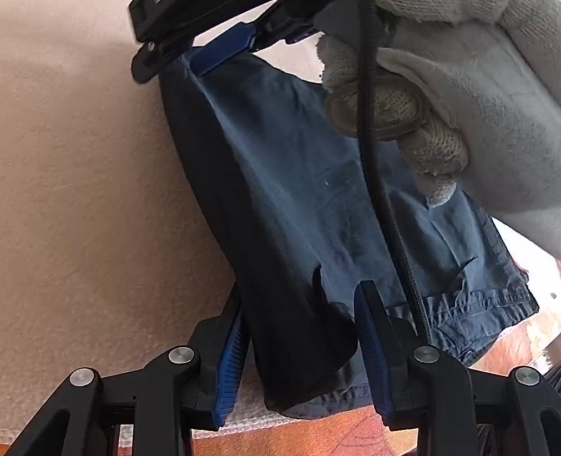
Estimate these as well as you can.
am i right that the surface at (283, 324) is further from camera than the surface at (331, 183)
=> no
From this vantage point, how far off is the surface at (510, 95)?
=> Approximately 7.3 centimetres.
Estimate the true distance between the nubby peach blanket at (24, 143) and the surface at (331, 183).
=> ~18.2 centimetres
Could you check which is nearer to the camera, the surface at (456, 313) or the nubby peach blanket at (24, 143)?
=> Pretty sure it's the nubby peach blanket at (24, 143).
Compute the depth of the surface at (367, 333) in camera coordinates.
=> It's roughly 9.5 centimetres from the lens.
